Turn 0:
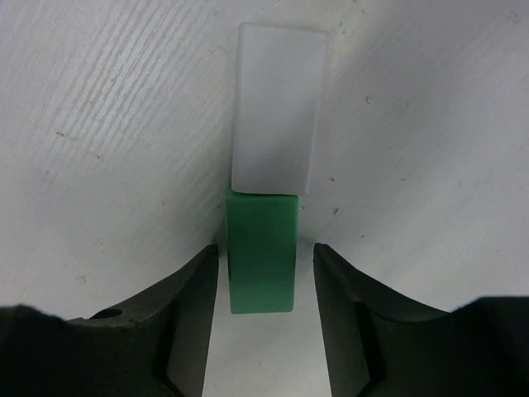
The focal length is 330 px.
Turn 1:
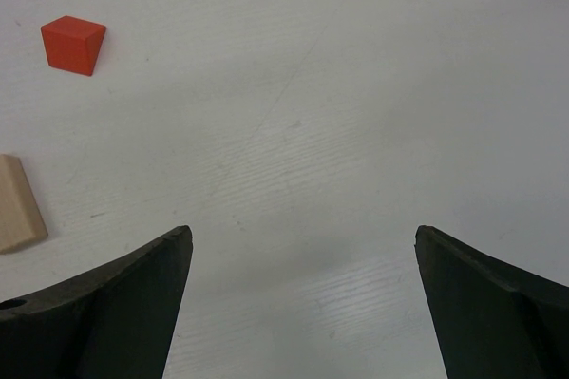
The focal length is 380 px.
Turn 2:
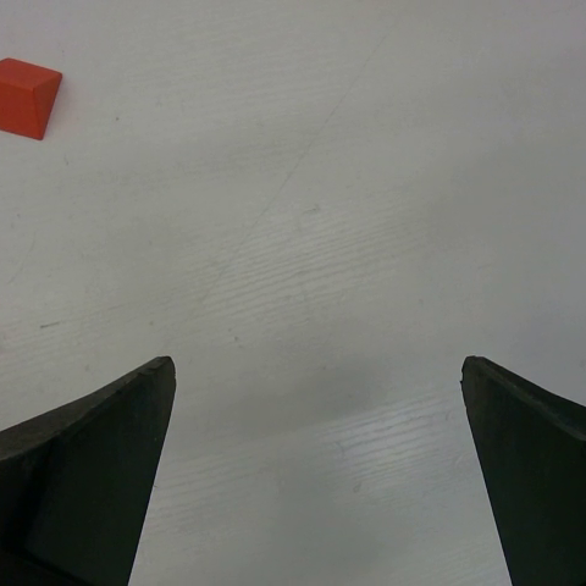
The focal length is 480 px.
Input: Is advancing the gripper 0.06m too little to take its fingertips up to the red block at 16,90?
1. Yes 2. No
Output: 1.
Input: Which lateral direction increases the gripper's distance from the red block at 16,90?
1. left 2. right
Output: 2.
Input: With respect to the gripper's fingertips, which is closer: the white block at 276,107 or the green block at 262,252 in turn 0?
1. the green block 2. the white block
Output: 1.
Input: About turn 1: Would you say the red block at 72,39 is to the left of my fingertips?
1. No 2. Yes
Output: 2.
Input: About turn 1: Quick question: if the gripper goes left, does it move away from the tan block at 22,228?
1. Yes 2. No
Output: 2.
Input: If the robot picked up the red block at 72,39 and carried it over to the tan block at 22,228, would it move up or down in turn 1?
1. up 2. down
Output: 2.
